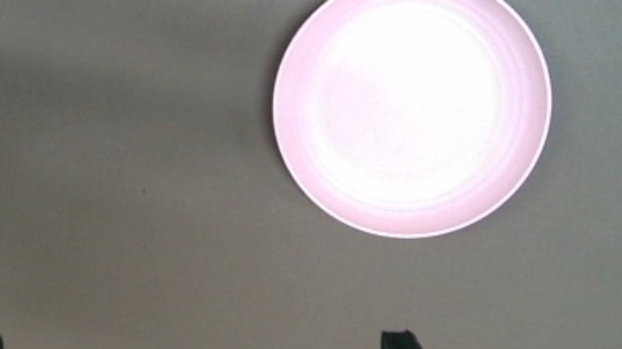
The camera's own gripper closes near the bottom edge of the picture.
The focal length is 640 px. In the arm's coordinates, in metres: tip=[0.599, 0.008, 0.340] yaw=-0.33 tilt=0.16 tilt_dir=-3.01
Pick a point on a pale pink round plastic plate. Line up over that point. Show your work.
Pale pink round plastic plate: pixel (413, 97)
Going straight down, the gripper lands at: (278, 113)
Offset right in the picture: about 0.100 m
Offset up in the picture: about 0.010 m
Picture right, in the arm's axes = (cos(yaw), sin(yaw)) = (cos(-0.33), sin(-0.33)) = (0.946, -0.324)
Picture up, in the arm's axes = (-sin(yaw), cos(yaw)) = (0.324, 0.946)
Move = offset right * picture right + offset up * picture up = 0.100 * (0.946, -0.324) + 0.010 * (0.324, 0.946) = (0.098, -0.023) m
New position = tip + move = (0.599, 0.008) + (0.098, -0.023) = (0.697, -0.015) m
Distance to move = sqrt(0.098^2 + (-0.023)^2) = 0.101 m
Lined up to begin with (within 0.02 m)? 0.101 >= 0.02, so no
